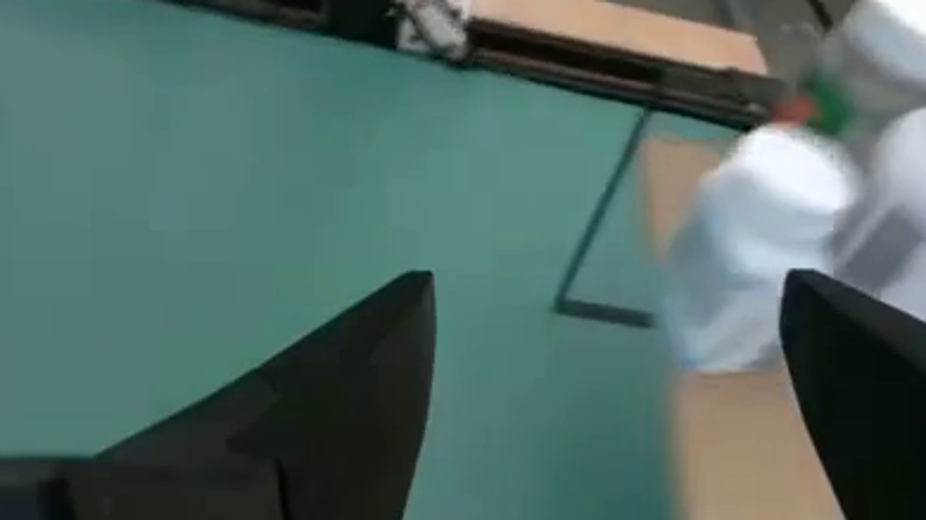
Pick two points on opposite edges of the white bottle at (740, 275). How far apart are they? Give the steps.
Real size ≈ 9.1 cm
Opposite edges: (695, 370), (808, 135)
Apparent size = √((808 - 695)² + (370 - 135)²) = 261 px
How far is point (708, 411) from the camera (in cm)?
26.3
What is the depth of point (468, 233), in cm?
48.8
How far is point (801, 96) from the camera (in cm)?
30.0
